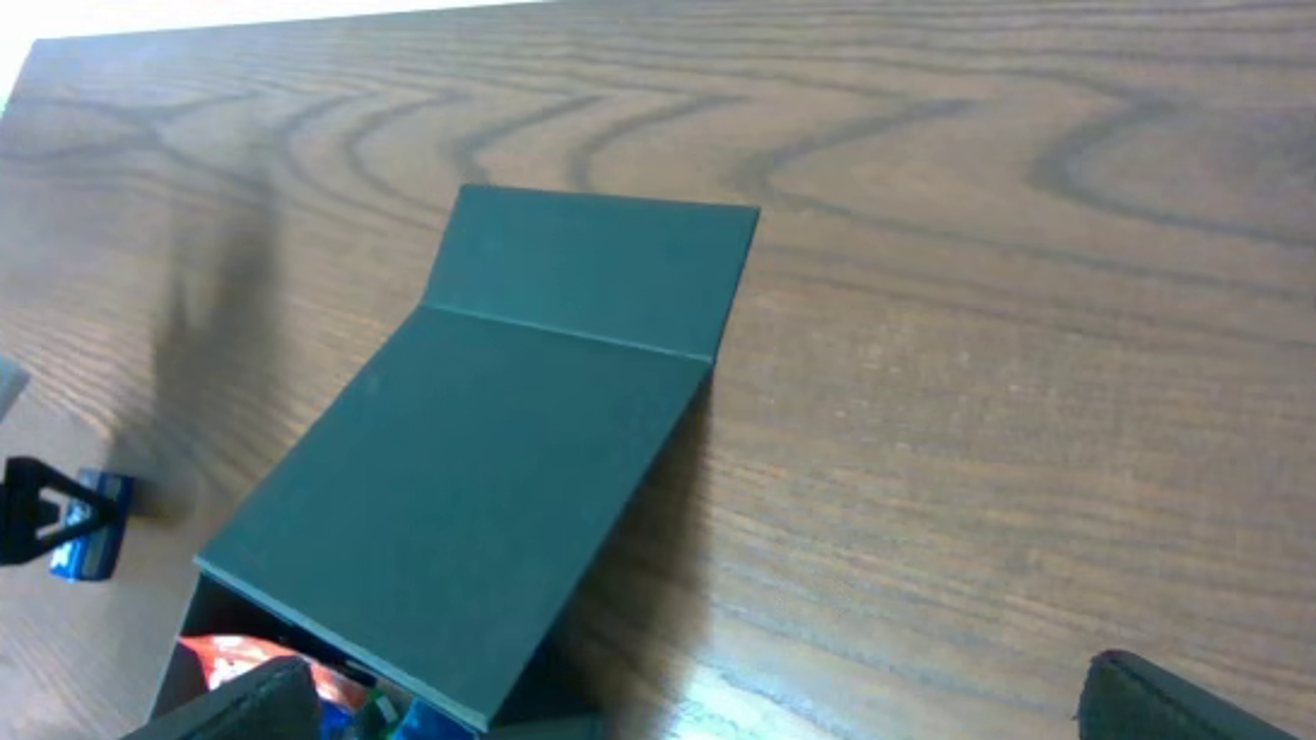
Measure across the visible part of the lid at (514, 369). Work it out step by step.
Actual span ≈ 25.4 cm
Opposite edges: (341, 645), (622, 198)
Span in the image = √((622 − 341)² + (645 − 198)²) = 528 px
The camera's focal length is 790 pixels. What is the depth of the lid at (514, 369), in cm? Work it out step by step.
Depth = focal length × actual span / span in the image = 790 × 25.4 / 528 = 38.0 cm
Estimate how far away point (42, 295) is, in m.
0.694
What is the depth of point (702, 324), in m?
0.373
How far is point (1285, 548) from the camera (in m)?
0.252
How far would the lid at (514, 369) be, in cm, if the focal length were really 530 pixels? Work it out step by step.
Depth = focal length × actual span / span in the image = 530 × 25.4 / 528 = 25.5 cm
